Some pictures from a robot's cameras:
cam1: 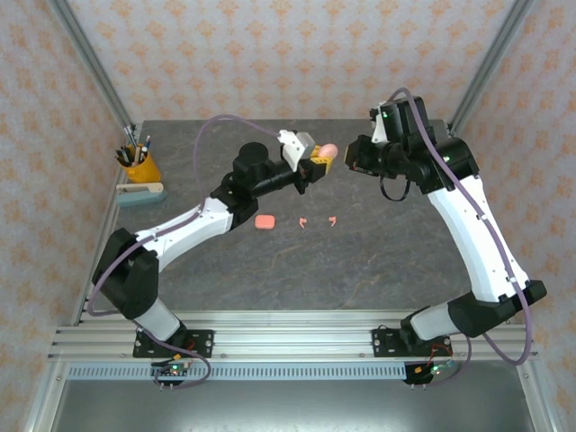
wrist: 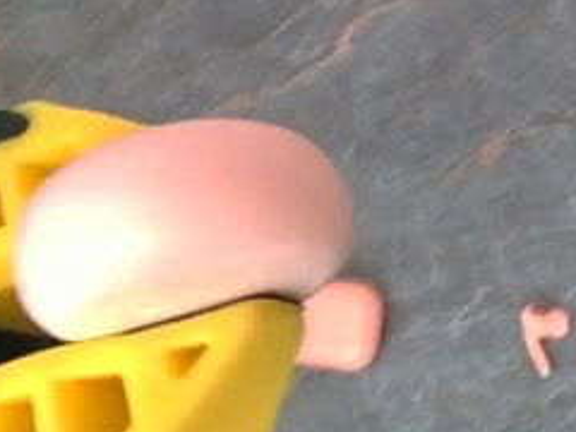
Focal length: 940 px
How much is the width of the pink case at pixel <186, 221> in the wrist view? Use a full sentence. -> A gripper closing on the pink case at pixel <186, 221> in the wrist view needs an opening of about 2.7 cm.
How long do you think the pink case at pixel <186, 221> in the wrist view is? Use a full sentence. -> The longest side of the pink case at pixel <186, 221> in the wrist view is approximately 4.7 cm.
